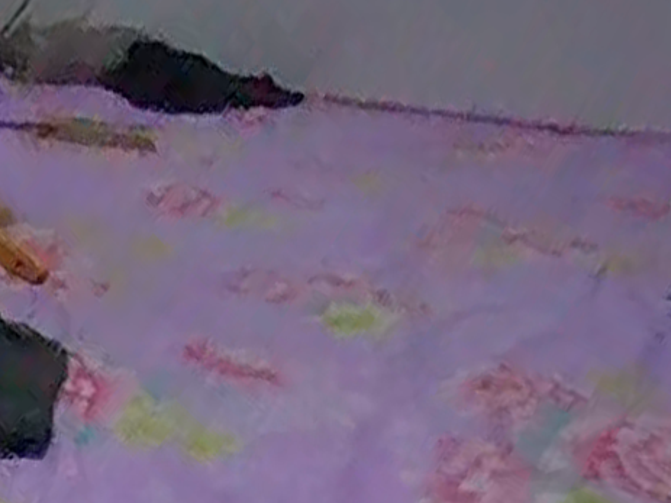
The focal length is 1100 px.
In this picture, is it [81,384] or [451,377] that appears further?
[451,377]

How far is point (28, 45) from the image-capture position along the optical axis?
6.159ft

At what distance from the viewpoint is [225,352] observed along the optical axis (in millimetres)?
920

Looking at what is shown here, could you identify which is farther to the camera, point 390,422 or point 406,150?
point 406,150

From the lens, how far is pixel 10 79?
176.0cm

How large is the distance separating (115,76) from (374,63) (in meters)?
0.450

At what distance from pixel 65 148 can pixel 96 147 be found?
0.222 feet

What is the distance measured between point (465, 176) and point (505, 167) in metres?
0.104

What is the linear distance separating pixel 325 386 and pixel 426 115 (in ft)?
3.075

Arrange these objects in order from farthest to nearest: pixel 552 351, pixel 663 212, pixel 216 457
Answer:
1. pixel 663 212
2. pixel 552 351
3. pixel 216 457

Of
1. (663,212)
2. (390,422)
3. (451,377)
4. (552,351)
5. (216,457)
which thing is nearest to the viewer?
(216,457)

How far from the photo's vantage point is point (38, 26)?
1844 millimetres

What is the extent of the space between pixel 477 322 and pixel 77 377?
0.426m

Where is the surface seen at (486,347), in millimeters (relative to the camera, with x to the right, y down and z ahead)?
(145, 92, 1080)

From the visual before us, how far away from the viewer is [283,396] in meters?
0.870

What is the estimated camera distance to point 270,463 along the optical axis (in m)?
0.773

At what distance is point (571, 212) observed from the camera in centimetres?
171.1

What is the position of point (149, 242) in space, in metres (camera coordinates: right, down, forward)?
(-0.202, -0.009, 1.191)

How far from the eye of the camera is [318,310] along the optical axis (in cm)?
110.0

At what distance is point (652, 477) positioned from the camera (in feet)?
2.750

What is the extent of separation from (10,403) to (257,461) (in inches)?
6.90

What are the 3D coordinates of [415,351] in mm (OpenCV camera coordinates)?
(76, 95, 1061)

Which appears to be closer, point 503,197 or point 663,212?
point 663,212
